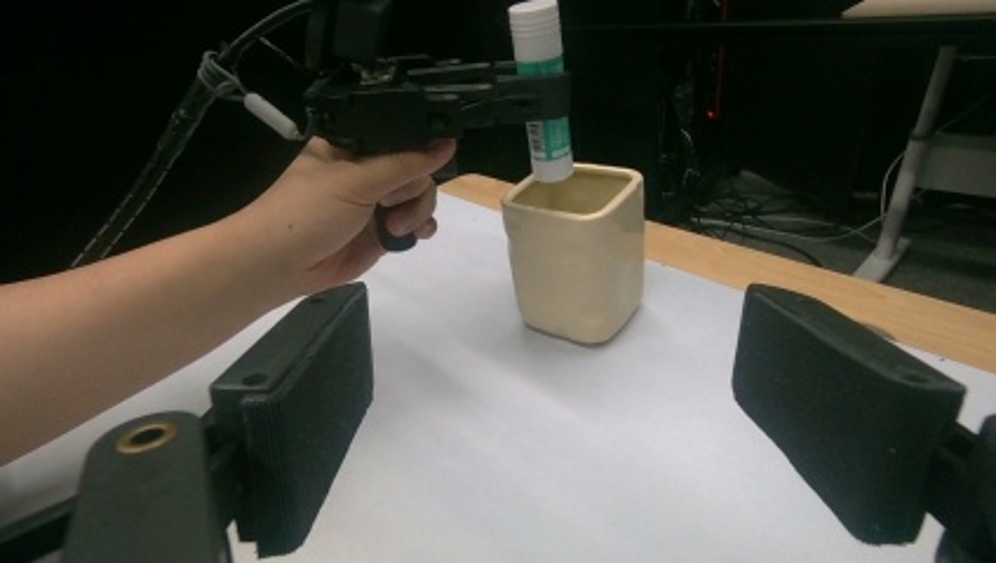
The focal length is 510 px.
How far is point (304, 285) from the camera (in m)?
0.298
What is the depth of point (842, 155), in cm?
150.7
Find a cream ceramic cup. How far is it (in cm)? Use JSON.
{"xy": [571, 216], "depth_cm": 31.3}
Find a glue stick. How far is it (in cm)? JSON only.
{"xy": [529, 62], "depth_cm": 26.8}
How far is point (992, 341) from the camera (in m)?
0.348
